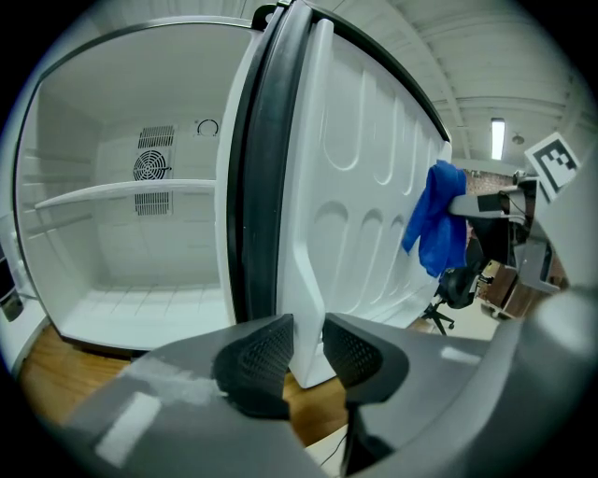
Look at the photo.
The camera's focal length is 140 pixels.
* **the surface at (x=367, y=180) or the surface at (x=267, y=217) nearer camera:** surface at (x=267, y=217)
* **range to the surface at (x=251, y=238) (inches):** 3.8
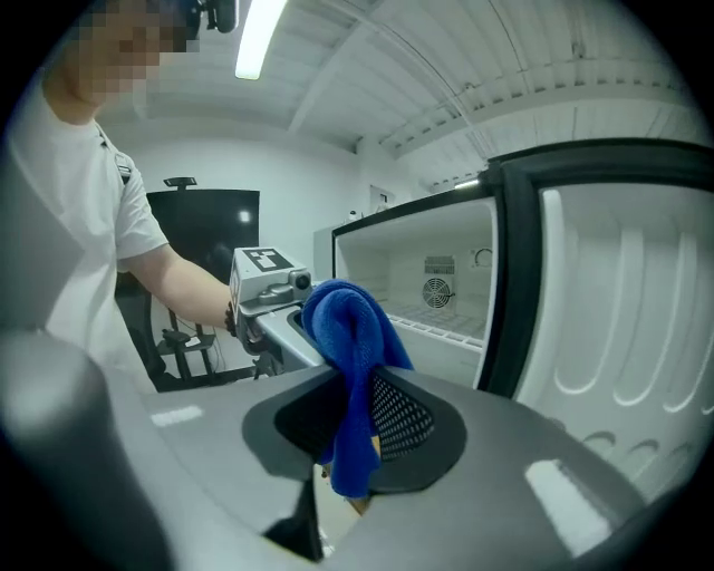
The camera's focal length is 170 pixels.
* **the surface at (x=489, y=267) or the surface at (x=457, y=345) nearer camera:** surface at (x=457, y=345)
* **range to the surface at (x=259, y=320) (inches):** 5.9
